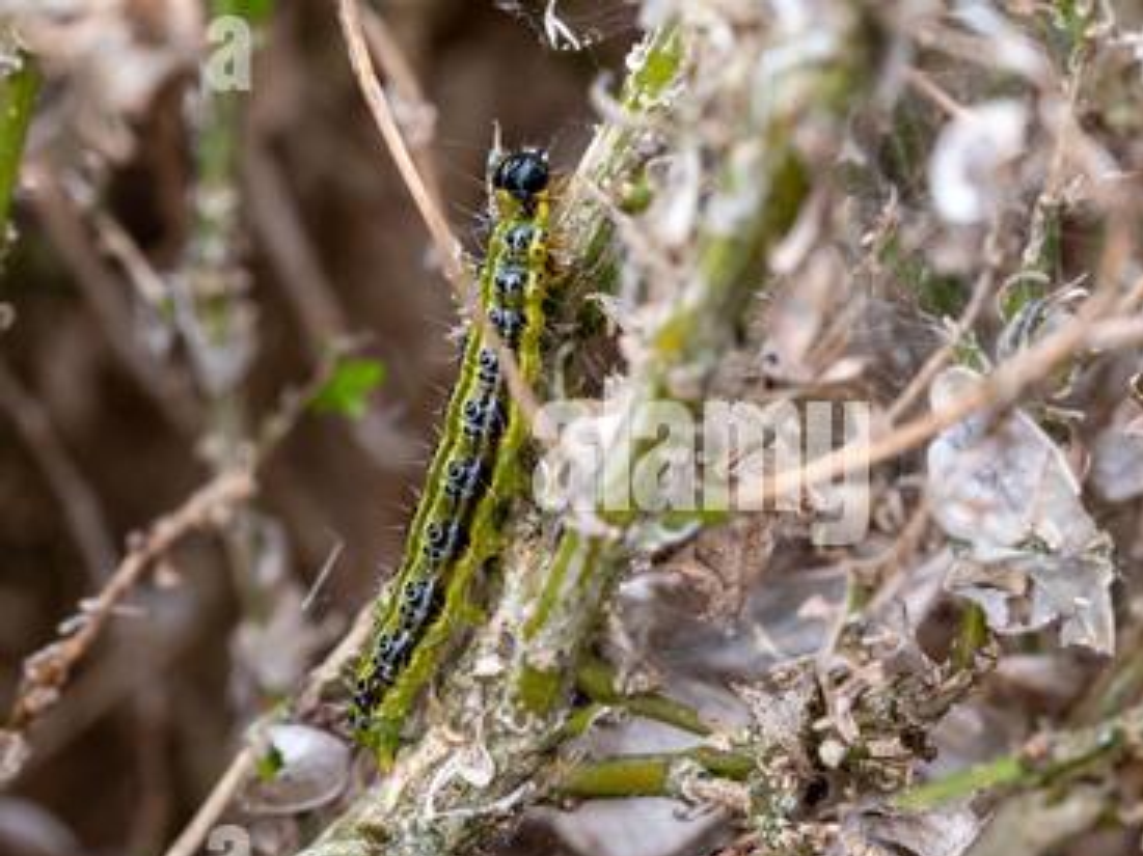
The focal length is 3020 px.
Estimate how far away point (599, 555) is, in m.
0.158
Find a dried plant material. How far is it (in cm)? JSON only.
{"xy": [1019, 527], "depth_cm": 16.0}
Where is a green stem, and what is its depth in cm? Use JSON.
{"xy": [649, 773], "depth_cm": 17.7}
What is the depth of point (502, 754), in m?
0.170
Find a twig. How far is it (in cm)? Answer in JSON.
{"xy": [991, 390], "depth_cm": 14.7}
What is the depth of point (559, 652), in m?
0.164
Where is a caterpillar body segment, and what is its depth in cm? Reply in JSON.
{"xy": [465, 468], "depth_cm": 17.6}
